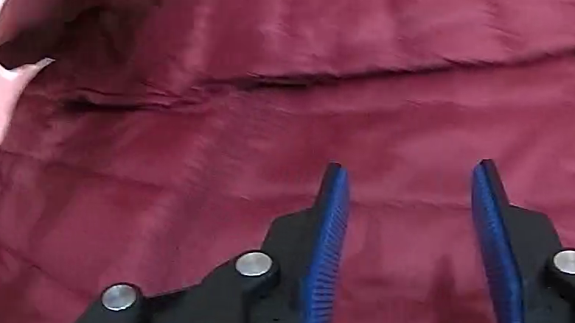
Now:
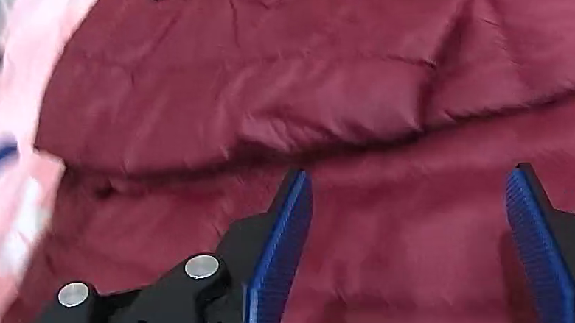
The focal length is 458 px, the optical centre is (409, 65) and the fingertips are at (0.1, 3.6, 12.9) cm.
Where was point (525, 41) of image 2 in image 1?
[507, 18]
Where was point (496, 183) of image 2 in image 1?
[476, 118]
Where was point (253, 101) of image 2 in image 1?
[245, 43]
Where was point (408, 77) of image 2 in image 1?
[404, 30]
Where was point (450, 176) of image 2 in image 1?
[435, 108]
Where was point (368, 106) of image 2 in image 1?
[360, 54]
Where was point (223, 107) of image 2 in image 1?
[214, 46]
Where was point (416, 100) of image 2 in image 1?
[409, 49]
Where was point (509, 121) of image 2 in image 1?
[490, 72]
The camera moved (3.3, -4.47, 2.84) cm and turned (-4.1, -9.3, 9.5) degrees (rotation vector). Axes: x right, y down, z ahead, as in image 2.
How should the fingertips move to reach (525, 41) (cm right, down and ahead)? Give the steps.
Same point in image 1: (507, 18)
Lens distortion: small
Corrected for the turn = (507, 18) rotated by (4.1, 9.3, -9.5) degrees = (577, -41)
Disparity in y = -41 - 41 = -82 px
Pixels from centre = -41 - 65 = -106 px
Depth = (focal length × move down - pixels from centre × move ahead) / disparity = (458 × (-4.47) - (-106) × 2.84) / (-82) = (-2047.26 - (-301.04)) / (-82) = -1746.22 / (-82) = 21.3 cm
Right of the camera = (x - centre x) × depth / focal length = (525 - 409) × 21.3 / 458 = 5.4 cm
Down from the camera = (y - centre y) × depth / focal length = (41 - 65) × 21.3 / 458 = -1.1 cm
Offset = (right, down, depth) - fingertips = (5.4, -1.1, 21.3) - (0.1, 3.6, 12.9) = (5.3, -4.7, 8.4) cm
Between the fingers? no
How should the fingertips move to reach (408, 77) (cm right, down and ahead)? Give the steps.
Same point in image 1: (404, 30)
Lens distortion: small
Corrected for the turn = (404, 30) rotated by (4.1, 9.3, -9.5) degrees = (470, -9)
Disparity in y = -9 - 77 = -86 px
Pixels from centre = -9 - 65 = -74 px
Depth = (focal length × move down - pixels from centre × move ahead) / disparity = (458 × (-4.47) - (-74) × 2.84) / (-86) = (-2047.26 - (-210.16)) / (-86) = -1837.1 / (-86) = 21.4 cm
Right of the camera = (x - centre x) × depth / focal length = (408 - 409) × 21.4 / 458 = 0.0 cm
Down from the camera = (y - centre y) × depth / focal length = (77 - 65) × 21.4 / 458 = 0.6 cm
Offset = (right, down, depth) - fingertips = (0.0, 0.6, 21.4) - (0.1, 3.6, 12.9) = (-0.1, -3.0, 8.5) cm
Between the fingers? no
